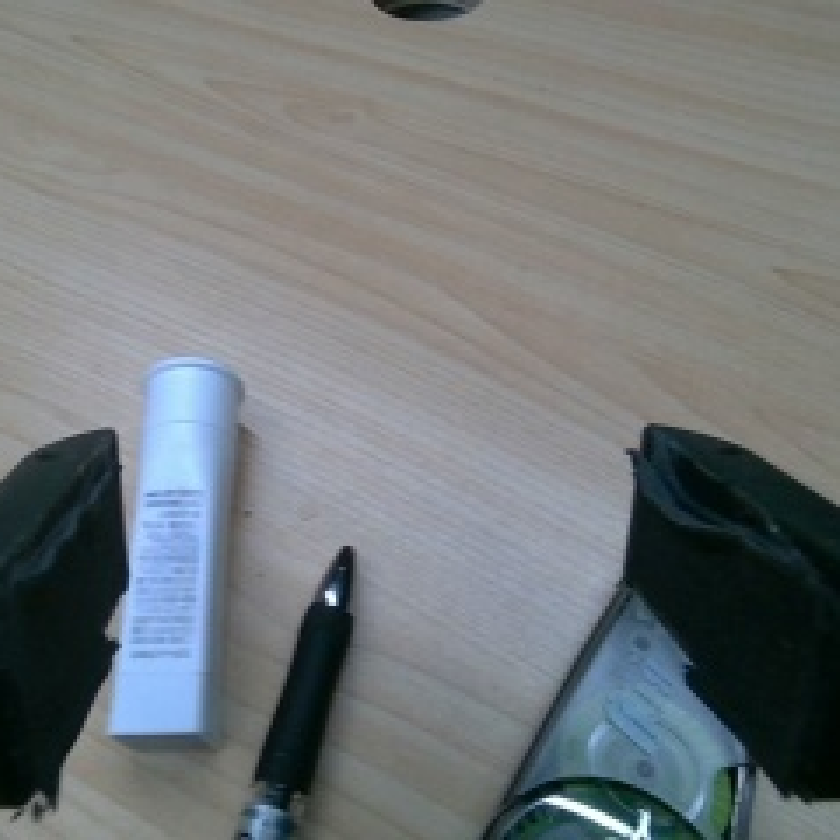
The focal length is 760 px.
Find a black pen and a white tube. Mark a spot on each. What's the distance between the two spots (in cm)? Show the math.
Black pen: pixel (292, 740), depth ≈ 15.4 cm
White tube: pixel (169, 673), depth ≈ 15.3 cm
Gap across the image ≈ 2.8 cm
Depth gap = 15.4 − 15.3 = 0.1 cm
Total distance = √(gap across the image² + depth gap²) = √(2.8² + 0.1²) = 2.8 cm
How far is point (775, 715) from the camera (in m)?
0.073
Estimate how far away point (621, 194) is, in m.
0.254
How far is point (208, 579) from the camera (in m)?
0.164
